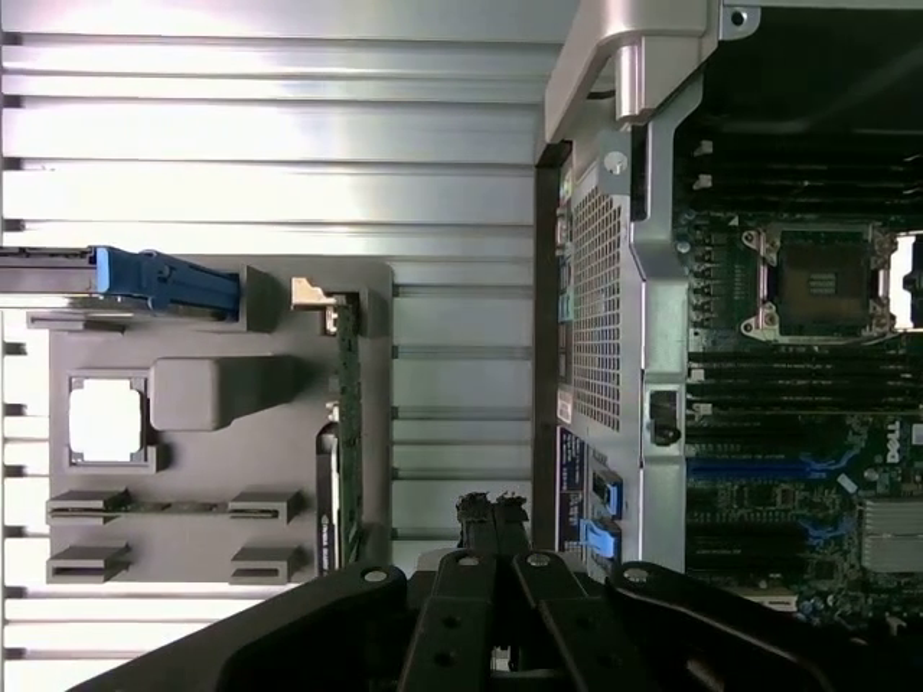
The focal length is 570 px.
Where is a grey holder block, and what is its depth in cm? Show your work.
Location: (78, 562)
Edges: (87, 545), (88, 582)
Apparent size = √((88 - 87)² + (582 - 545)²) = 37 px
True size ≈ 2.4 cm
Distance from the camera = focal length × true size / apparent size = 570 × 2.4 / 37 = 37.0 cm
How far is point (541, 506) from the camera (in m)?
0.36
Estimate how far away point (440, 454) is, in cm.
37.2
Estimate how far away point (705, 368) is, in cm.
35.2
